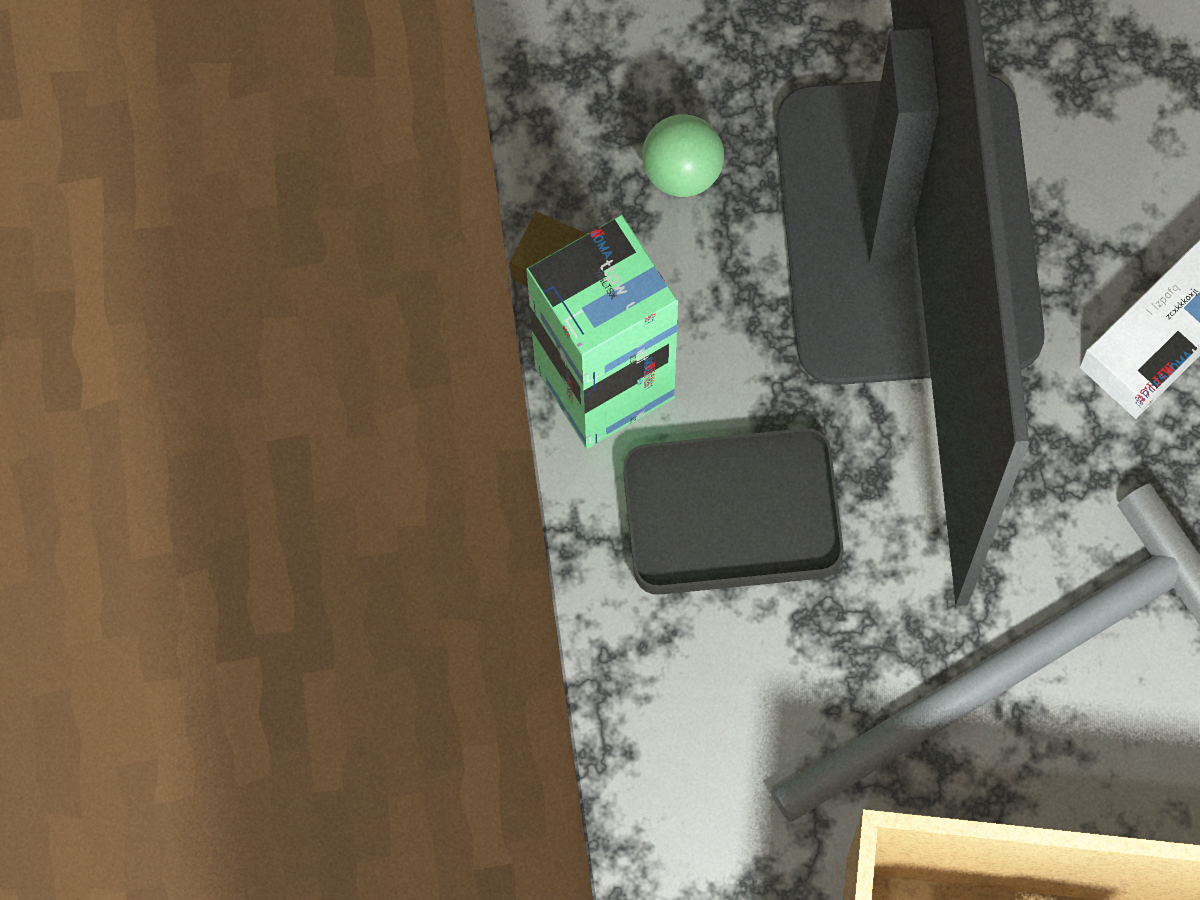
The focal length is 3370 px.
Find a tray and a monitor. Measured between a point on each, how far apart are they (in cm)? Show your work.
Tray: pixel (732, 511), depth: about 228.4 cm
Monitor: pixel (921, 251), depth: about 223.7 cm
Offset in the image plane: about 21.3 cm
Depth offset = 228.4 - 223.7 = 4.7 cm
Straight-line distance = sqrt(offset in the image plane^2 + depth offset^2) = sqrt(21.3^2 + 4.7^2) = 21.8 cm
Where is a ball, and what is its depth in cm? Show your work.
Position in the image: (683, 155)
Edges: (642, 156), (723, 156)
Size in pixels = 723 - 642 = 81 px
Real size: about 5.6 cm
Depth = focal length * real size / size in pixels = 3370 * 5.6 / 81 = 233.0 cm
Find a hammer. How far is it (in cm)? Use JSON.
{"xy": [1013, 659], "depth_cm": 222.9}
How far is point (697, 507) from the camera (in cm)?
228.5
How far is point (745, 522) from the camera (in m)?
2.282
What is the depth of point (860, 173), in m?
2.348
